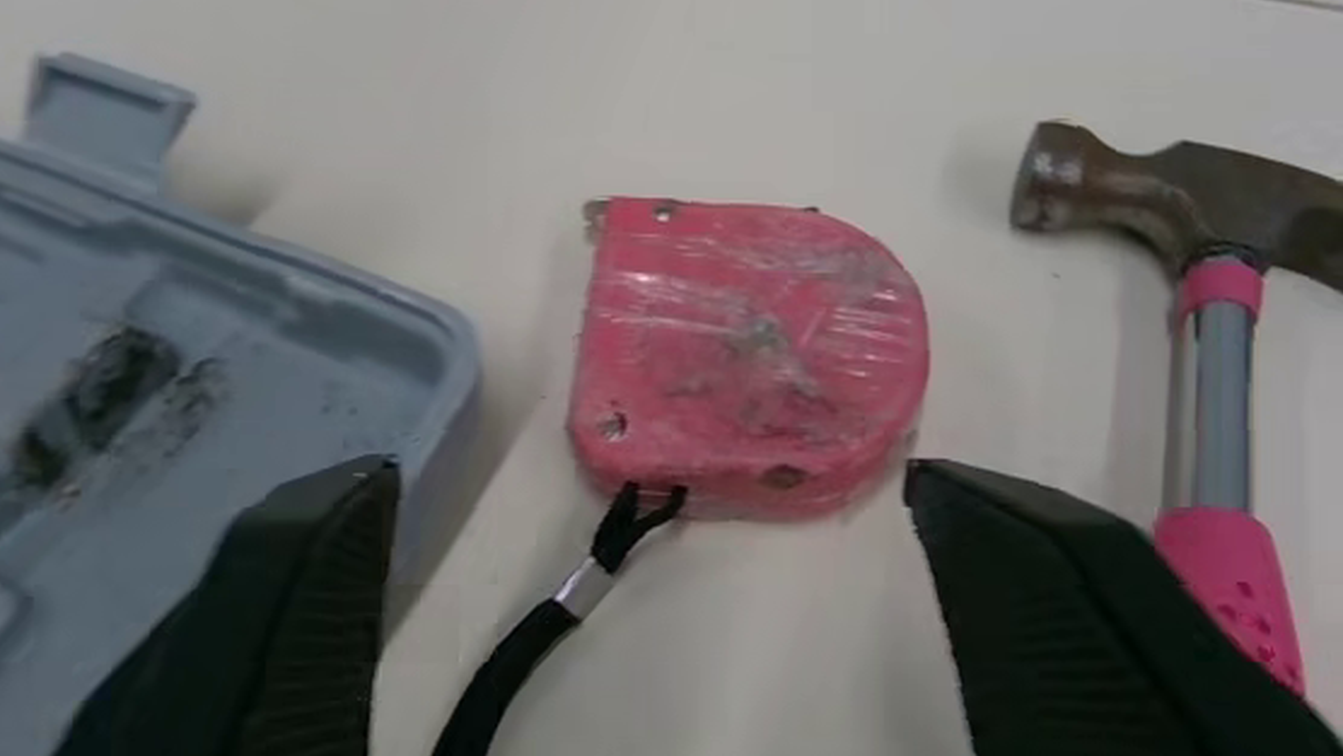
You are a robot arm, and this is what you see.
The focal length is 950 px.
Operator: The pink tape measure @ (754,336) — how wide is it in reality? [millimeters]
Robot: around 55 mm
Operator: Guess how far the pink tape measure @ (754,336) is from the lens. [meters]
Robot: around 0.154 m
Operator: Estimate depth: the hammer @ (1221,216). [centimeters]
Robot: around 15.9 cm
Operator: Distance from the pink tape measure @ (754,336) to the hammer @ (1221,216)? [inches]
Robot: around 3.3 in
